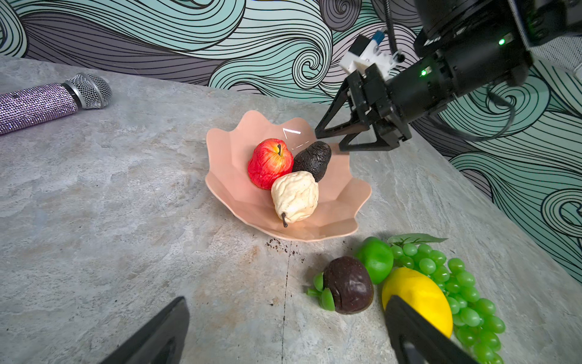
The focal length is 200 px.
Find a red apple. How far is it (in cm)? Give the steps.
Position in the image: (271, 161)
Edges: (250, 178), (287, 148)
Apparent size = √((287 − 250)² + (178 − 148)²) = 48 px
True size ≈ 7.0 cm
Distance from the camera = focal length × true size ÷ apparent size = 200 × 7.0 ÷ 48 = 29.2 cm
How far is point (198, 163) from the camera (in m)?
0.340
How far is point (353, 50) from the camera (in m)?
0.291
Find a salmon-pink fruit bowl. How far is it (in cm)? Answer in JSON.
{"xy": [344, 192], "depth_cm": 33.9}
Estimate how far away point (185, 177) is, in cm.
31.4
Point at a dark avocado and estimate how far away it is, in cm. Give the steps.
Position in the image: (312, 161)
Edges: (299, 153), (327, 165)
Apparent size = √((327 − 299)² + (165 − 153)²) = 30 px
True size ≈ 4.7 cm
Distance from the camera = focal length × true size ÷ apparent size = 200 × 4.7 ÷ 30 = 31.3 cm
